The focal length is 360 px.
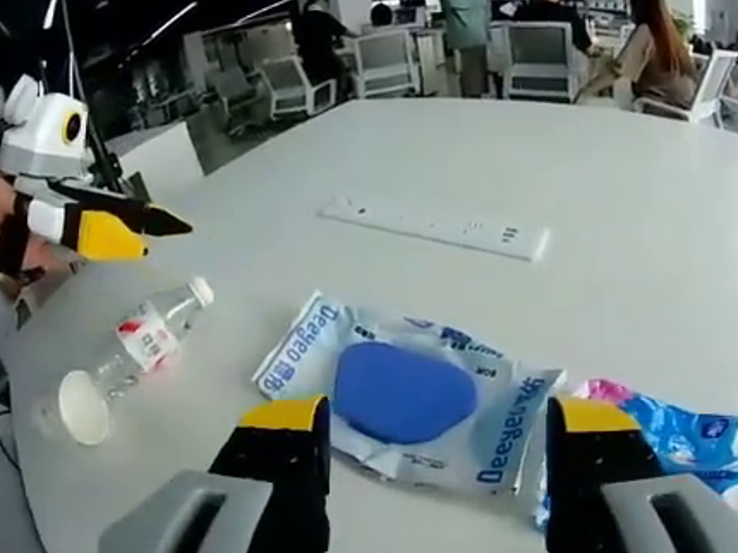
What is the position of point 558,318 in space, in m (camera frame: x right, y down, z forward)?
(0.156, 0.039, 0.272)

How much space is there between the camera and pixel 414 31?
2675 millimetres

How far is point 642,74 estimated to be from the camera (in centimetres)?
119.8

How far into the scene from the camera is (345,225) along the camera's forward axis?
0.464 metres

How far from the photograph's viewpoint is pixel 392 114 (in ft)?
2.830

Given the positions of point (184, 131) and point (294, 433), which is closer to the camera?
point (294, 433)

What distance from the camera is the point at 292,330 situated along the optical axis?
304mm

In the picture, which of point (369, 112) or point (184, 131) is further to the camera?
point (184, 131)

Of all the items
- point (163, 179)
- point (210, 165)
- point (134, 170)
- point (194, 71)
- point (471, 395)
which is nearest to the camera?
point (471, 395)

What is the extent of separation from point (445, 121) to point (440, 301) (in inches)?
21.75

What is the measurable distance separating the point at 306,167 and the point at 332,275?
1.159ft

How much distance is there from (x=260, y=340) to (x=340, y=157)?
0.444 m

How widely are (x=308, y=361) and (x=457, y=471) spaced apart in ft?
0.505

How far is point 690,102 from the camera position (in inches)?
40.83

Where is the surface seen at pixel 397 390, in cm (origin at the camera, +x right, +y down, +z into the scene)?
(1.8, 8.2, 25.0)

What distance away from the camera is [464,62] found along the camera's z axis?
2.353 m

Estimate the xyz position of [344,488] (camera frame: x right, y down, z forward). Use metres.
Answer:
(-0.022, 0.142, 0.212)

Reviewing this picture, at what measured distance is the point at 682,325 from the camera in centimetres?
22.0

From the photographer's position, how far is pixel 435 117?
769 mm

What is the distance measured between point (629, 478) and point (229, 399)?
301mm

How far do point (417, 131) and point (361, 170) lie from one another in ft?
0.668

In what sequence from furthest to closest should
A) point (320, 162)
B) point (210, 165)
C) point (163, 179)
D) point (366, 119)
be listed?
point (210, 165) → point (163, 179) → point (366, 119) → point (320, 162)

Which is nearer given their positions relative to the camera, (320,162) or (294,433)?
(294,433)
